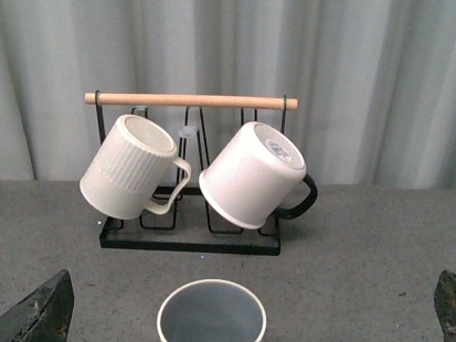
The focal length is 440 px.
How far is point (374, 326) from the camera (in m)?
0.447
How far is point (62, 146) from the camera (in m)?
0.684
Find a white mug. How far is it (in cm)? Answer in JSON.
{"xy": [136, 155], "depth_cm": 46.3}
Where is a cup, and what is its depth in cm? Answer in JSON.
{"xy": [210, 320], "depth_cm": 38.9}
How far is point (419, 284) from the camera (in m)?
0.500
